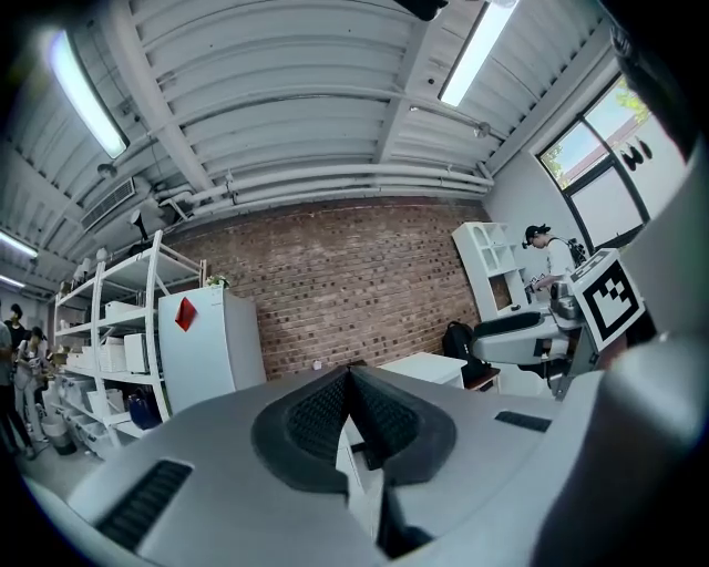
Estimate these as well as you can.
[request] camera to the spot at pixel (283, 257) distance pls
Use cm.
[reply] 161.0 centimetres
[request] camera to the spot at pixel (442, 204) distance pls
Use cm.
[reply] 219.7 centimetres
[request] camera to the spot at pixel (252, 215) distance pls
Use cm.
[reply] 172.0 centimetres
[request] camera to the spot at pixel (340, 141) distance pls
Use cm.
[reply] 154.1 centimetres
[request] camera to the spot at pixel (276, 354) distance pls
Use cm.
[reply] 134.5 centimetres
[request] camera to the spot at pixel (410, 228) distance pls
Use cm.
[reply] 193.9 centimetres
